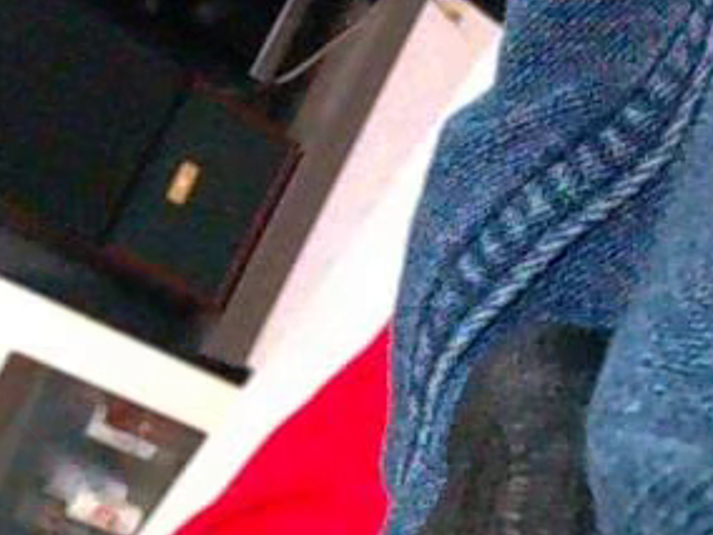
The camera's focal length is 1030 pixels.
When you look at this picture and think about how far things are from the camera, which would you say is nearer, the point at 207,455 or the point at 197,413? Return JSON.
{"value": "point at 207,455"}
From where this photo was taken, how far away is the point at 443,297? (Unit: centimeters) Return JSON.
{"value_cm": 11.4}
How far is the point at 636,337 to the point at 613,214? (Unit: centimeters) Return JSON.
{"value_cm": 4.6}
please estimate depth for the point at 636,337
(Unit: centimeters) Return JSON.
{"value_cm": 6.2}
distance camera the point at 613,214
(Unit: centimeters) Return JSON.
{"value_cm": 10.5}
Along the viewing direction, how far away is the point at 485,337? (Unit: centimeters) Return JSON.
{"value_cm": 11.1}
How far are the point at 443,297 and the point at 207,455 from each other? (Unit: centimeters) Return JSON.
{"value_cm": 67.0}
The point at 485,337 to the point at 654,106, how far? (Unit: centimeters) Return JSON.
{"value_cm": 3.1}
